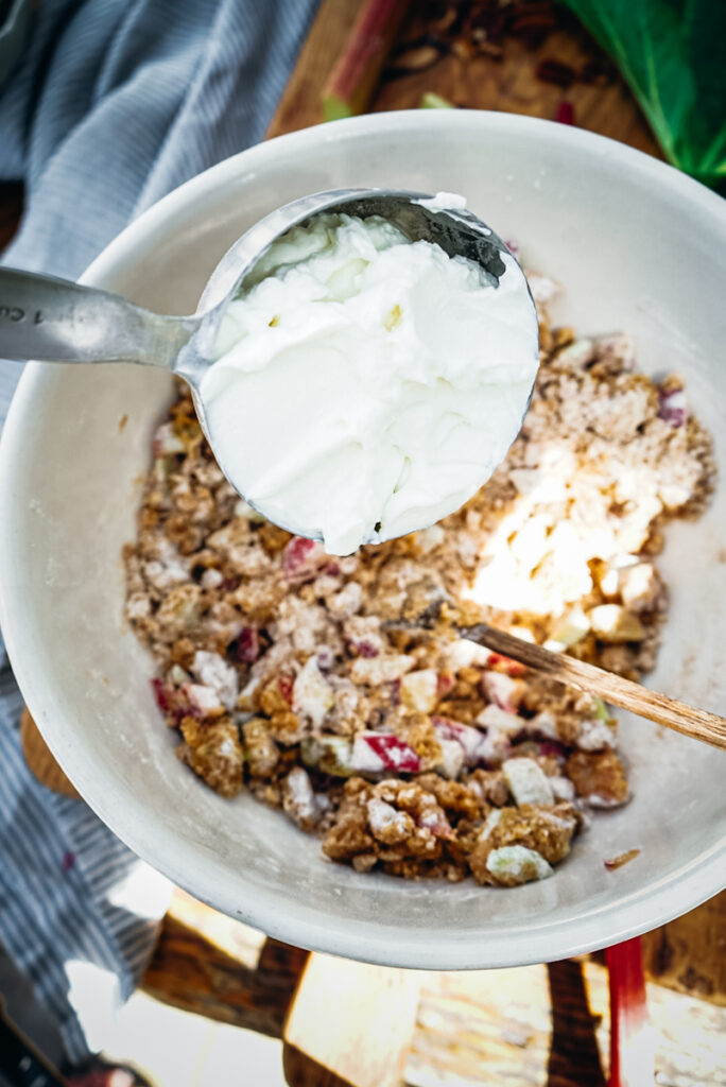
> Quick check: how far is the dollop of yogurt at 367,379 from the chopped rhubarb piece at 383,754? (Unit: inches)
Approx. 3.9 in.
> the granola mixture at 412,691 how wide
(Unit: inches)
Approx. 6.3 in.
> will need to grip the dollop of yogurt at 367,379, how wide is it
(Unit: inches)
Approx. 3.3 in.
> What's the camera depth reading for the chopped rhubarb piece at 383,754? (Unit: inches)
Approx. 12.2 in.
> Actual length of the chopped rhubarb piece at 383,754, please. (Unit: inches)
Approx. 0.7 in.
